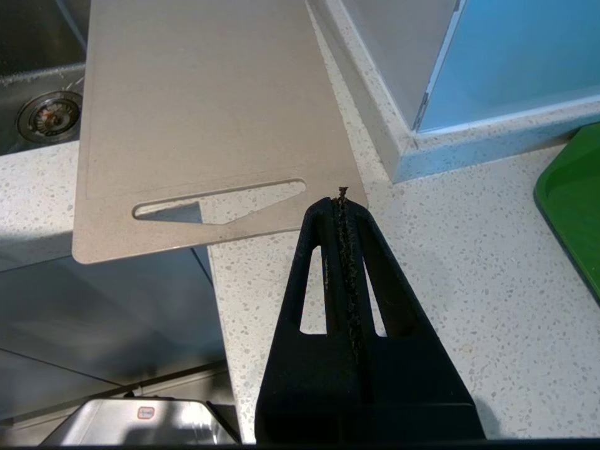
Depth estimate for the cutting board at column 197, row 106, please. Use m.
about 0.401 m
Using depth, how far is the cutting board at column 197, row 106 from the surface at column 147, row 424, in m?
about 0.751 m
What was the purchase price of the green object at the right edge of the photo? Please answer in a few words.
The photo cannot show that.
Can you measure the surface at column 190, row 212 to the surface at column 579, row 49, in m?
about 0.324 m
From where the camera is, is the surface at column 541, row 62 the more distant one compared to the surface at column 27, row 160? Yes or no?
no
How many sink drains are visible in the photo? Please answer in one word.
One
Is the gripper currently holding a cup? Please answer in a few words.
No, it is not.
